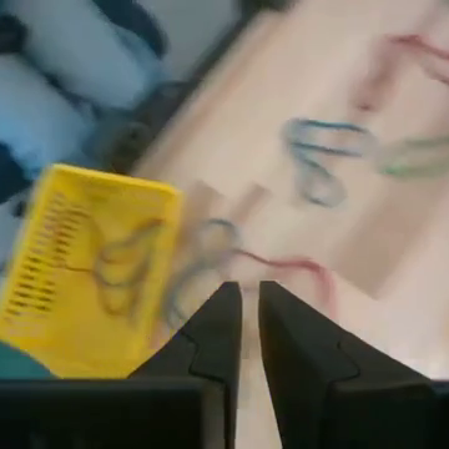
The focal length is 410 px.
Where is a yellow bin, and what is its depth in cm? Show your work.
Location: (75, 316)
Endpoints: (15, 254), (162, 293)
Apparent size = sqrt((162 - 15)**2 + (293 - 254)**2) = 152 px
Physical size ~ 11.5 cm
Depth = focal length * physical size / apparent size = 410 * 11.5 / 152 = 31.0 cm
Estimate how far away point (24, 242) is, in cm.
30.6
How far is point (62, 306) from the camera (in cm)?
34.3
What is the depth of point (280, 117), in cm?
36.3
